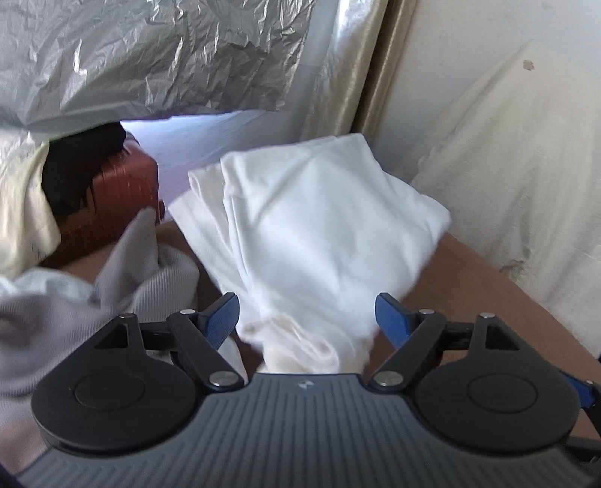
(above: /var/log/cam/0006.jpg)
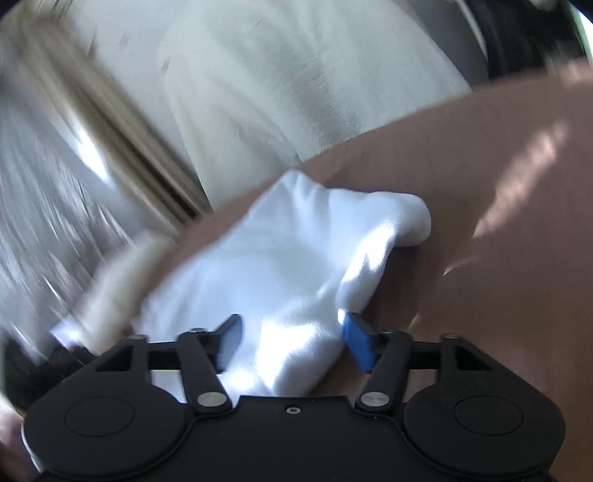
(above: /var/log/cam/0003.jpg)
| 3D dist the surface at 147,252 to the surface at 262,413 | 63.2 cm |
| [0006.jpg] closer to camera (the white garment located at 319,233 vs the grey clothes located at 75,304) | the grey clothes |
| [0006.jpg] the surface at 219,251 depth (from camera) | 28.6 cm |
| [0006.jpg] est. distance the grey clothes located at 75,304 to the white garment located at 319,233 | 25.4 cm |
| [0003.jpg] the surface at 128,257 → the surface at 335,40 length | 79.6 cm |
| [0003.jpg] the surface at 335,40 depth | 58.7 cm |
